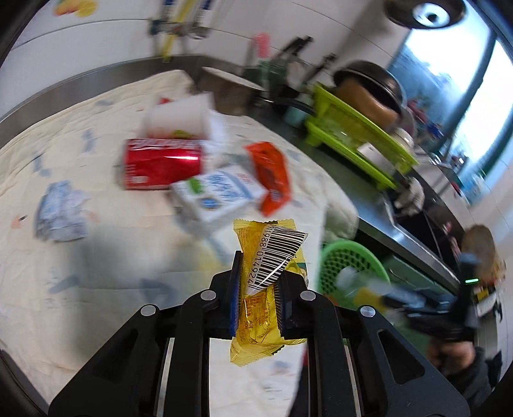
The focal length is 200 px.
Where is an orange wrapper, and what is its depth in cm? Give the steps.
Location: (269, 173)
Endpoints: (262, 141), (278, 209)
Size in pixels = sqrt((278 - 262)**2 + (209 - 141)**2) = 70 px
True size ~ 10.5 cm
Distance from the camera = focal length * true size / size in pixels = 200 * 10.5 / 70 = 30.0 cm
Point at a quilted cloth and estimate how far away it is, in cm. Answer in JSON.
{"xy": [96, 250], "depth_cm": 15.9}
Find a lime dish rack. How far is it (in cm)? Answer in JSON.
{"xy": [356, 131], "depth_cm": 50.1}
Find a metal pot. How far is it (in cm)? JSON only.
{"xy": [227, 80], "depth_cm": 40.0}
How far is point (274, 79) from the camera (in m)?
0.585
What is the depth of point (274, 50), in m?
0.633
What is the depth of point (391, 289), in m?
0.246
